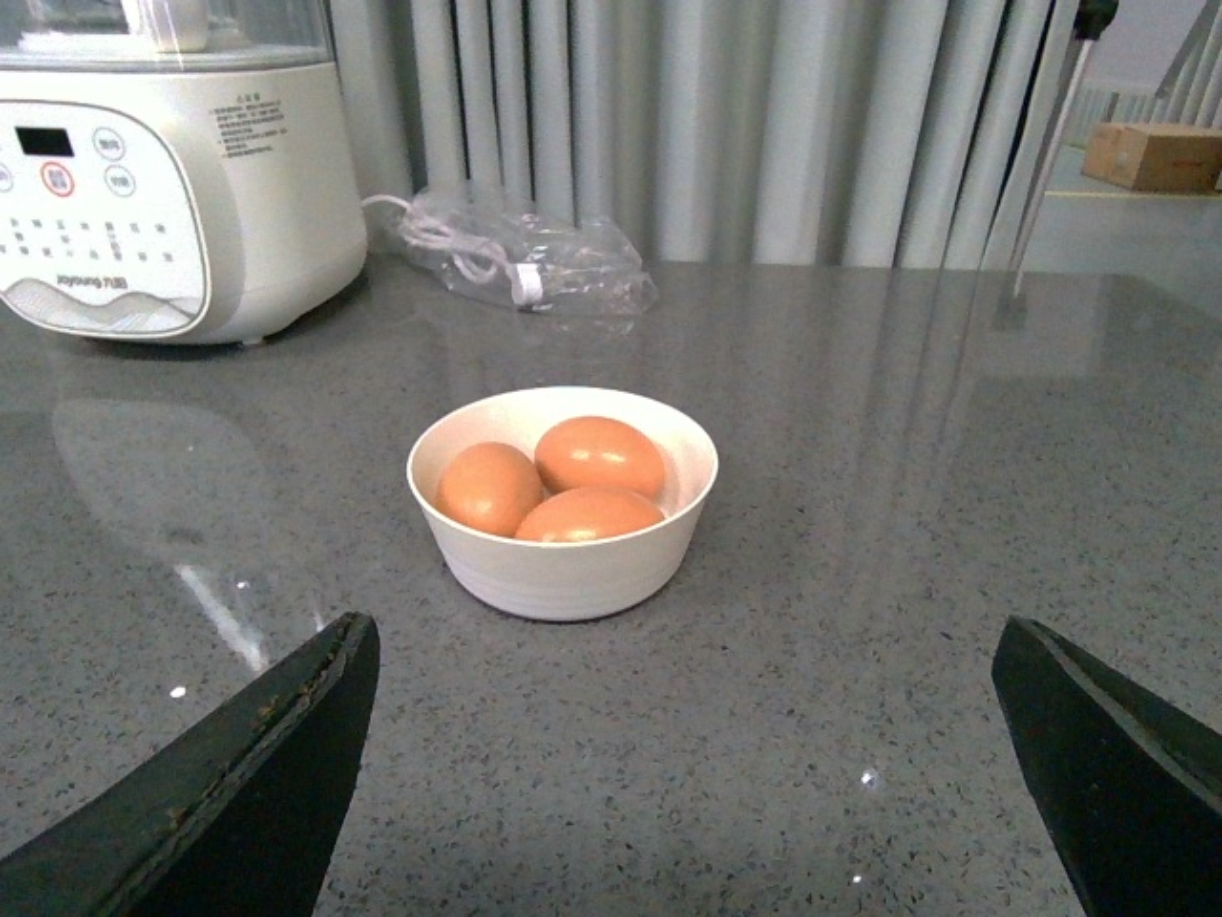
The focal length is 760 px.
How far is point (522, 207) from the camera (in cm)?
65.0
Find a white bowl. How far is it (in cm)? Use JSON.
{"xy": [564, 574], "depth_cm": 25.4}
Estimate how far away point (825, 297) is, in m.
0.616
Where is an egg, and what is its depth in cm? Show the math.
Location: (600, 455)
Edge pixels: (536, 449), (666, 464)
Apparent span = sqrt((666 - 536)^2 + (464 - 449)^2) = 131 px
Real span ≈ 5.6 cm
Distance = focal length * real span / apparent span = 760 * 5.6 / 131 = 32.5 cm
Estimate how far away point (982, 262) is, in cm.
69.6
